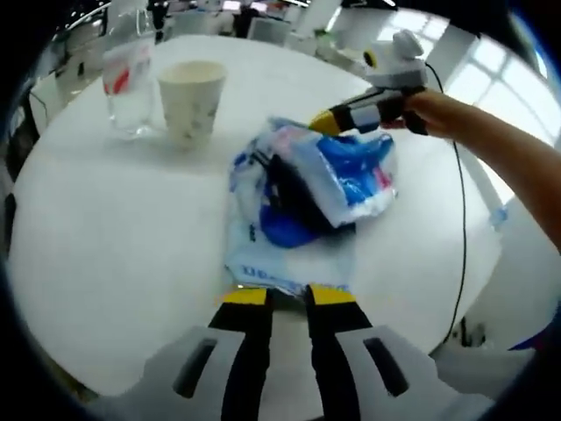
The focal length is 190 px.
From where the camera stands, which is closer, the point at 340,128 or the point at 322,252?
the point at 322,252

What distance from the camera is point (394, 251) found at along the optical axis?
0.193 metres

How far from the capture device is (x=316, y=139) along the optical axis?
122mm

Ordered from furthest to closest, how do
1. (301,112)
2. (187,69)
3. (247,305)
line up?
(301,112) → (187,69) → (247,305)

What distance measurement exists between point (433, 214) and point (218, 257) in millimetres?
376

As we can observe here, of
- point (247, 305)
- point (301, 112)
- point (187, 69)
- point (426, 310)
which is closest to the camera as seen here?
point (247, 305)

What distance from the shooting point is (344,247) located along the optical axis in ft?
0.540

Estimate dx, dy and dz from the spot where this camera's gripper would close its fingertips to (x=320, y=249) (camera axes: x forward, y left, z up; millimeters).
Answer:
(31, -31, 13)

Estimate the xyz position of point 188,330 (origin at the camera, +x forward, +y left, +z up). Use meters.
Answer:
(0.091, 0.066, -0.083)

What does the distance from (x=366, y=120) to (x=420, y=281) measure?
0.210m

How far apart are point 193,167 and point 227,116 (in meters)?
0.103

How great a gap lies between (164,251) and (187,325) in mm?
57

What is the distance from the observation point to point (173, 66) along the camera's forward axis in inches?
4.76

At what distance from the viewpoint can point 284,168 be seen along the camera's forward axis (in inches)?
5.71

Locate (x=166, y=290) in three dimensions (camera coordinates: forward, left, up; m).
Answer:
(0.099, 0.085, -0.059)

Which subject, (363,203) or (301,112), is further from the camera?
(301,112)

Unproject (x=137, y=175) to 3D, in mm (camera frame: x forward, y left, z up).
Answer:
(133, 143, 29)

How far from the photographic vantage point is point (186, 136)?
15.6cm

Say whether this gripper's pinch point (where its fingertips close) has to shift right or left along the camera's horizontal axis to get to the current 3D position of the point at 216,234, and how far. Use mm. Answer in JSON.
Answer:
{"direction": "left", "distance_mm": 52}

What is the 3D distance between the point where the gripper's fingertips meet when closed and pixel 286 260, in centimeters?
1.7

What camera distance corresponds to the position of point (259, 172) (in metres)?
0.161

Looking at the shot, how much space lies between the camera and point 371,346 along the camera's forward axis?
5.2 centimetres

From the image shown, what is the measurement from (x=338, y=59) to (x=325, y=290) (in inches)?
137.51

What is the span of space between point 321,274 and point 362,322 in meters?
0.074

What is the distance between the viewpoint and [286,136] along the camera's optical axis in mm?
139

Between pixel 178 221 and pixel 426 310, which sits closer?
pixel 178 221

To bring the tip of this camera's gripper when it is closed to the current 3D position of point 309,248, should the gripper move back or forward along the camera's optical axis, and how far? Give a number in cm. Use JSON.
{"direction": "forward", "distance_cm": 2.9}
